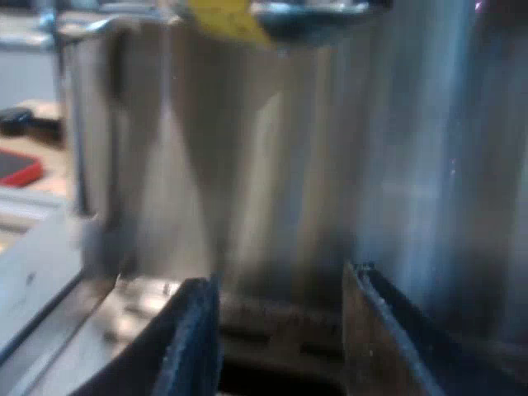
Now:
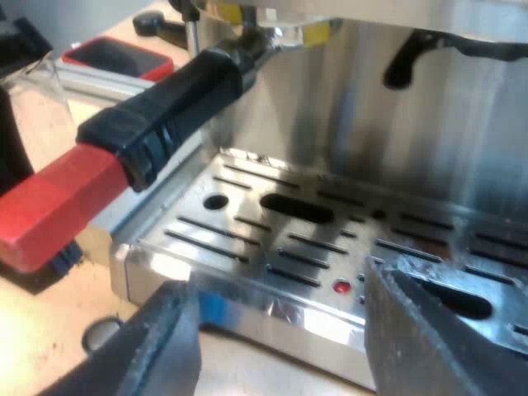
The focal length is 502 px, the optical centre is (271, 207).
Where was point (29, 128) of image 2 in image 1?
out of view
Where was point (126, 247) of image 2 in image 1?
out of view
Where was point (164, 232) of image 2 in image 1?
out of view
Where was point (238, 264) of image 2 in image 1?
out of view
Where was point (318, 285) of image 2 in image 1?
out of view
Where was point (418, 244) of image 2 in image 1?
out of view
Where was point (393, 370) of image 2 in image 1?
on the gripper
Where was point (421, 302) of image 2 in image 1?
on the gripper
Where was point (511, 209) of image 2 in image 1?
out of view
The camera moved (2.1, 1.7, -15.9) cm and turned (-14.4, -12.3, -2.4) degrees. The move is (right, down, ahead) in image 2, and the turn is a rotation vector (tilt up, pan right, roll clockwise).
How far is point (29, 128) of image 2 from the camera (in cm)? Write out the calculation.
In image 1: out of view, so can't triangulate
Depth by eye ≈ 42.5 cm
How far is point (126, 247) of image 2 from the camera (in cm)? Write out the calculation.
In image 1: out of view, so can't triangulate
Depth by eye ≈ 33.9 cm
